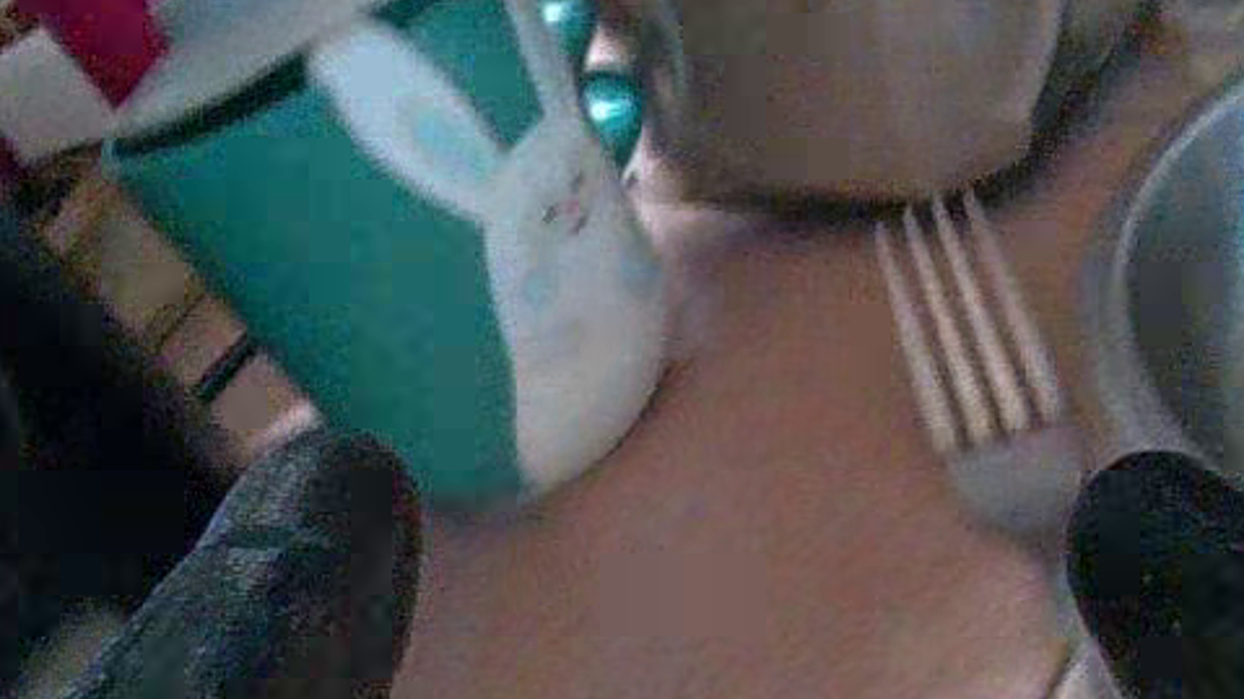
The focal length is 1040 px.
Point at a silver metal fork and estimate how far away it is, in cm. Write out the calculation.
Location: (980, 365)
Edge pixels: (917, 406), (1051, 358)
Size in pixels = sqrt((1051 - 917)^2 + (406 - 358)^2) = 142 px
True size: about 2.7 cm
Distance from the camera = focal length * true size / size in pixels = 1040 * 2.7 / 142 = 19.8 cm
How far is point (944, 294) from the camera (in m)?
0.221
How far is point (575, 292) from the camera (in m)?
0.198
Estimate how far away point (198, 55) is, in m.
0.160
